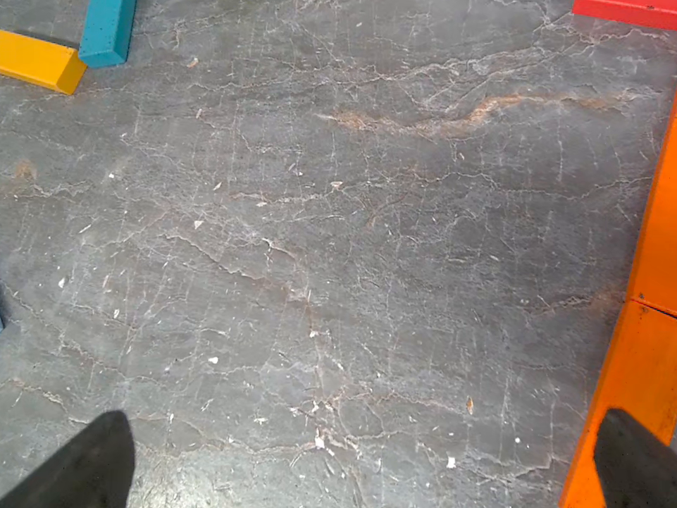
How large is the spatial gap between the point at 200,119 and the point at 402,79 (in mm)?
136

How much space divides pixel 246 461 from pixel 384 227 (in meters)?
0.132

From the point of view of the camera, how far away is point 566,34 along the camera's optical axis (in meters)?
0.255

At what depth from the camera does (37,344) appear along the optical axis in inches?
12.16

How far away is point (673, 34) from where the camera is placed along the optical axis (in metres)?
0.238

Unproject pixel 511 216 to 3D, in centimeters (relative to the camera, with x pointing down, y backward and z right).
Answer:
(-1.9, -24.6, 9.2)

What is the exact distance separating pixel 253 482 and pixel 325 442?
4.0 centimetres

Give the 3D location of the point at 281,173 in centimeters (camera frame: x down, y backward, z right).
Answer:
(-4.7, -28.7, -3.4)

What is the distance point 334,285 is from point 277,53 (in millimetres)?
153

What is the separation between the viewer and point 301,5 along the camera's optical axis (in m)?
0.310

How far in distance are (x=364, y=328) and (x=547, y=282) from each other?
95mm

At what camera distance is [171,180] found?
0.308 meters

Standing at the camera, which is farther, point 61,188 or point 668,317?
point 61,188

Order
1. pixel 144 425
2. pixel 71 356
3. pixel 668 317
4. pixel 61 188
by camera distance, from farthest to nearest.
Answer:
pixel 61 188 → pixel 71 356 → pixel 144 425 → pixel 668 317

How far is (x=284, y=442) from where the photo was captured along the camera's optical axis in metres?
0.256

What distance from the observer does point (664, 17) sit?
232 mm

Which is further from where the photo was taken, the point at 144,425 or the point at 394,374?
the point at 144,425

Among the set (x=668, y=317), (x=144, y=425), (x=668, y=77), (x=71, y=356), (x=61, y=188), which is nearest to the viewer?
(x=668, y=317)

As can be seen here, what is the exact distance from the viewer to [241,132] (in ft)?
0.988

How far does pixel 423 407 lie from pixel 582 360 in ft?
0.256

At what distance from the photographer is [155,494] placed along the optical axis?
0.884 ft

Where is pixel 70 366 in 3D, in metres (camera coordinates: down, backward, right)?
(0.058, -0.300, -0.156)

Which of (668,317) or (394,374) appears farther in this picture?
(394,374)
